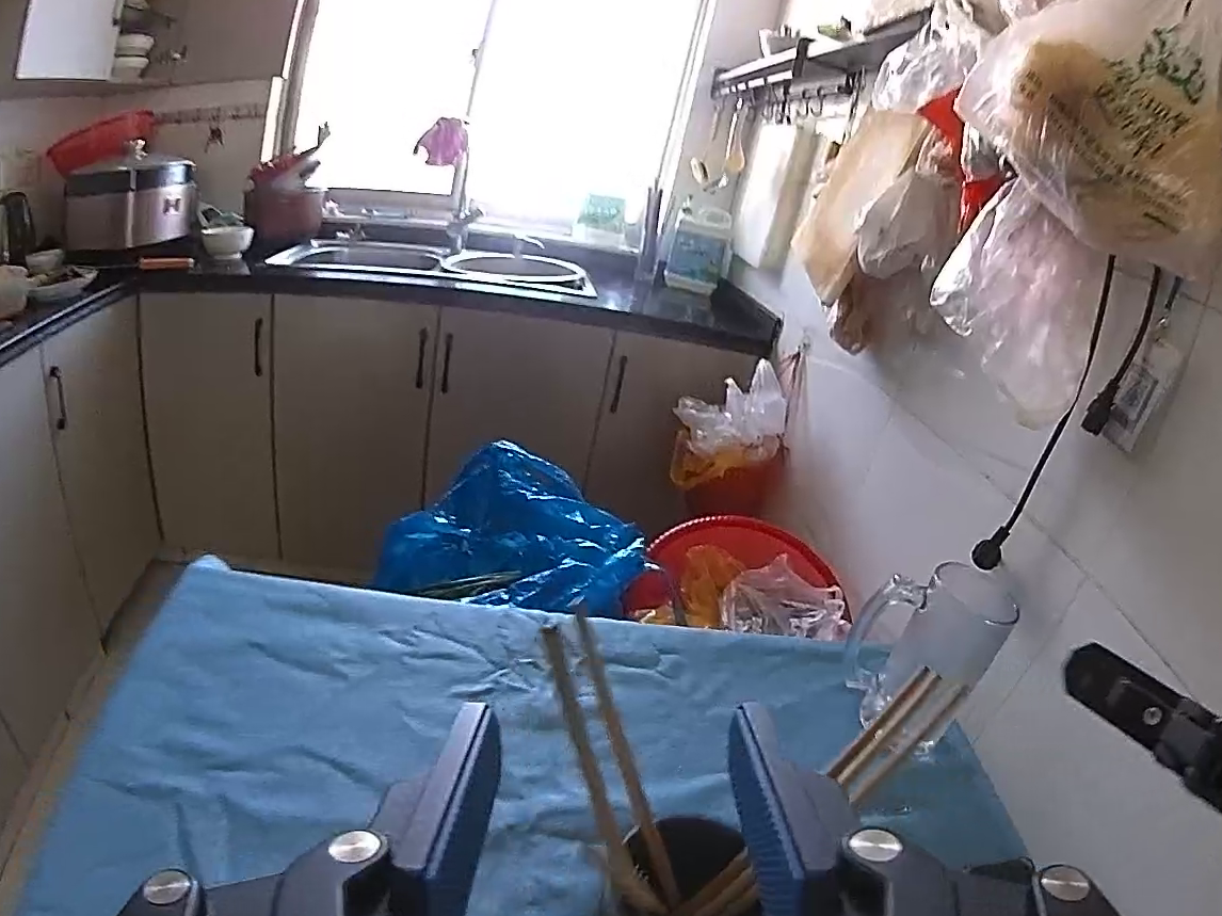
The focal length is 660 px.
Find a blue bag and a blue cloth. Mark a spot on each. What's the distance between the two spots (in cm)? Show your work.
Blue bag: pixel (512, 526), depth ≈ 86.7 cm
Blue cloth: pixel (257, 727), depth ≈ 38.2 cm
Gap across the image ≈ 18.2 cm
Depth gap = 86.7 − 38.2 = 48.5 cm
Total distance = √(gap across the image² + depth gap²) = √(18.2² + 48.5²) = 51.8 cm
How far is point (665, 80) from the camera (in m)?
1.518
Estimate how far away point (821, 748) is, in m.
0.492
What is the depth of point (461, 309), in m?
1.239
